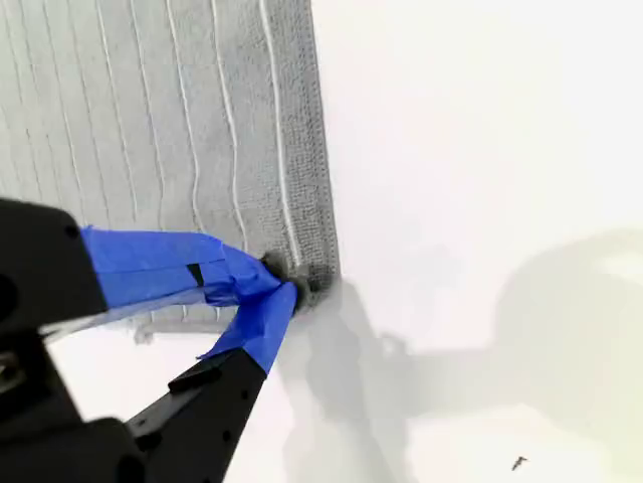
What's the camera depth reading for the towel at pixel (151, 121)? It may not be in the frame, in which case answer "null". 19.7 centimetres
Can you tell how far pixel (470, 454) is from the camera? 14.2 centimetres
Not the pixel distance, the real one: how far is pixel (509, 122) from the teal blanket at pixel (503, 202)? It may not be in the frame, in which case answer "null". null
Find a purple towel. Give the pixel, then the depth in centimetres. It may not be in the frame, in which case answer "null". null
